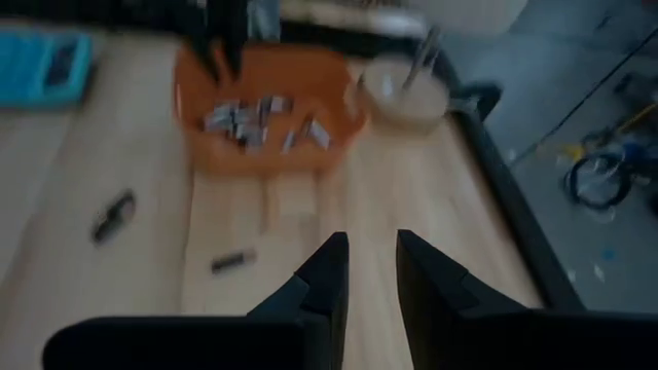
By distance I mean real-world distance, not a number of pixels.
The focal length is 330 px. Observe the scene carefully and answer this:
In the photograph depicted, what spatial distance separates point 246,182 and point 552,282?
373 millimetres

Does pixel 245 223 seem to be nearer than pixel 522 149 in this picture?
Yes

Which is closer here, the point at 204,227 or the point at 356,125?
the point at 204,227

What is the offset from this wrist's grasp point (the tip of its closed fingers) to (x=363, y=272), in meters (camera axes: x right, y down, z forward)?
(0.024, 0.072, 0.244)

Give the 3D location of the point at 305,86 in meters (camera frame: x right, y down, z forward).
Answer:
(-0.034, -0.137, 0.457)

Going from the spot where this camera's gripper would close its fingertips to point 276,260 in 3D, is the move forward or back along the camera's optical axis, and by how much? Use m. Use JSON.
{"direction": "forward", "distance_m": 0.230}

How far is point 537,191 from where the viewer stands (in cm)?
175.7

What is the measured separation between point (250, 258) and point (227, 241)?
1.19 inches

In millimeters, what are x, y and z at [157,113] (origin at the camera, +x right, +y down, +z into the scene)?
(-214, -91, 411)

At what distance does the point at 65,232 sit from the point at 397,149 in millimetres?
392

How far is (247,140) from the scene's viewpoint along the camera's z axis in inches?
15.97

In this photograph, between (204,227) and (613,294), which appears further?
(613,294)

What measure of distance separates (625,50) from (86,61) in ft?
14.047

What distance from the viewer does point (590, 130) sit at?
2233mm

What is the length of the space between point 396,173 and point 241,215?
0.689ft

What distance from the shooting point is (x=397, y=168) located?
45.4cm

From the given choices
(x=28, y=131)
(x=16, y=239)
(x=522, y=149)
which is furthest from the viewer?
(x=522, y=149)

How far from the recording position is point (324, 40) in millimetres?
568

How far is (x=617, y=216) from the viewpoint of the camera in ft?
5.867

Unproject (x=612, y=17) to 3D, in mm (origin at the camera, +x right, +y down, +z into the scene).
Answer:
(2952, -1778, 3474)

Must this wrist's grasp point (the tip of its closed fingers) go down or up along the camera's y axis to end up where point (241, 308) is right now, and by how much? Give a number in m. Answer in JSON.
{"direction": "down", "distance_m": 0.093}

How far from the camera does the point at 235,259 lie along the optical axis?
32.3 centimetres

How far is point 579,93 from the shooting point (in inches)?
99.38

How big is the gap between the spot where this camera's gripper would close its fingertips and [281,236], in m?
0.257

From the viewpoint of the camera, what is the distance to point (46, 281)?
28.1cm

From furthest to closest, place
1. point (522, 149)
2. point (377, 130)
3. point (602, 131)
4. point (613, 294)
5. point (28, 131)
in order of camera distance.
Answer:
point (602, 131) → point (522, 149) → point (613, 294) → point (377, 130) → point (28, 131)

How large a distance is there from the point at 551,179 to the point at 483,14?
1.841m
